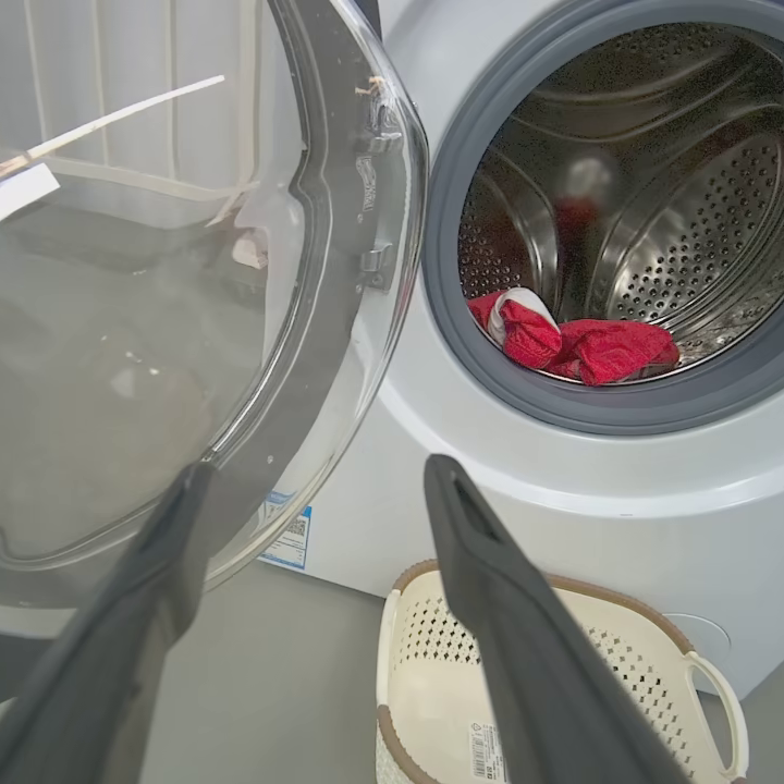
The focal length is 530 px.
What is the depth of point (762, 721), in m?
0.573
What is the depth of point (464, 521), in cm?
8.4
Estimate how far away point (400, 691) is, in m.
0.558
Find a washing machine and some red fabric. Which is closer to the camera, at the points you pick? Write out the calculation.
Washing machine: pixel (746, 159), depth: about 61.0 cm
Red fabric: pixel (611, 350), depth: about 49.7 cm
Depths: 49.7 < 61.0
Closer to the camera: red fabric
